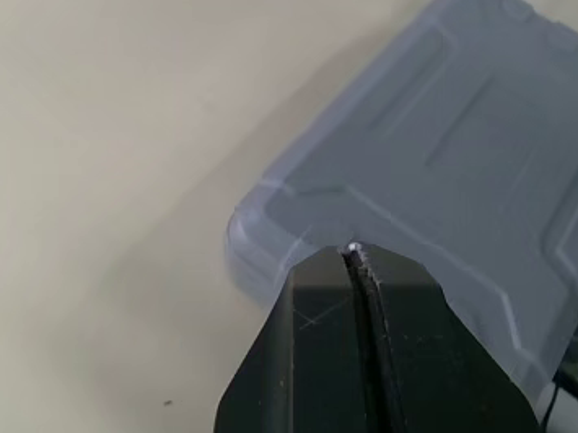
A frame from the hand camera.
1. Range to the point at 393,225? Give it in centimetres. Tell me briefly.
Roughly 21.8 centimeters from the viewpoint.
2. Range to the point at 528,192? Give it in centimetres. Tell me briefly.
Roughly 24.0 centimeters from the viewpoint.
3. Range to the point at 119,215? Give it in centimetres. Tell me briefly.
Roughly 24.0 centimeters from the viewpoint.
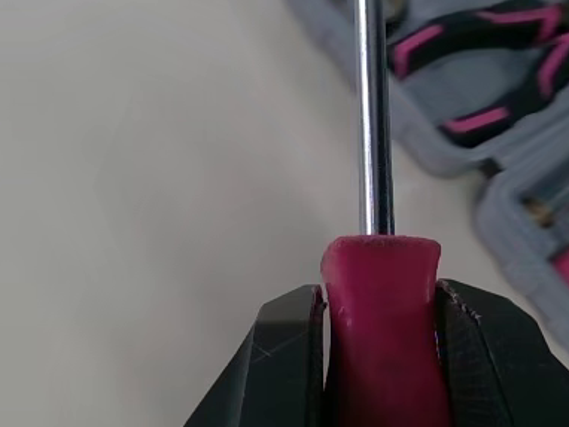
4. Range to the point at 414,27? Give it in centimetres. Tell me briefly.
Roughly 25.0 centimeters from the viewpoint.
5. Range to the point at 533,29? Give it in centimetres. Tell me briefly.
Roughly 26.3 centimeters from the viewpoint.
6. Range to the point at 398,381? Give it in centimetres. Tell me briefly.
Roughly 7.8 centimeters from the viewpoint.
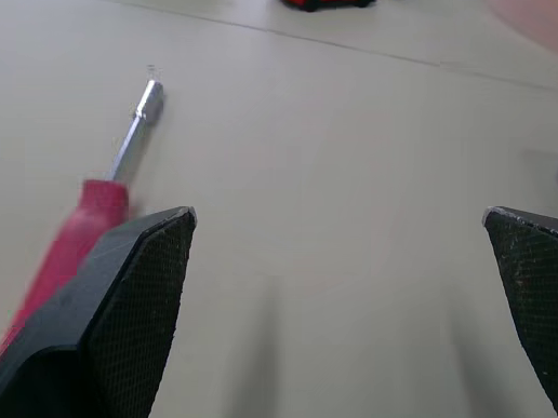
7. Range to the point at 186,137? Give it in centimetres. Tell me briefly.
Roughly 22.6 centimeters from the viewpoint.
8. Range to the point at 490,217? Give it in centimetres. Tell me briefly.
Roughly 10.0 centimeters from the viewpoint.
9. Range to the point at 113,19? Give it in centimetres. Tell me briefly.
Roughly 29.5 centimeters from the viewpoint.
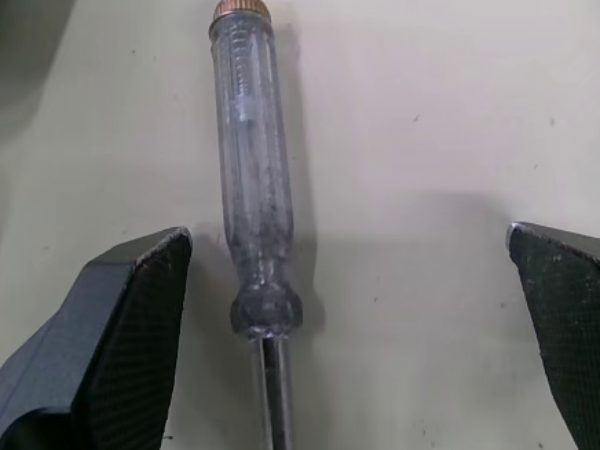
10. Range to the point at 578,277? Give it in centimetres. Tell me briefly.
Roughly 7.8 centimeters from the viewpoint.
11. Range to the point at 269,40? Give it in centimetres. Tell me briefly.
Roughly 11.2 centimeters from the viewpoint.
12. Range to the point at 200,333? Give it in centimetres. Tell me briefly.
Roughly 9.8 centimeters from the viewpoint.
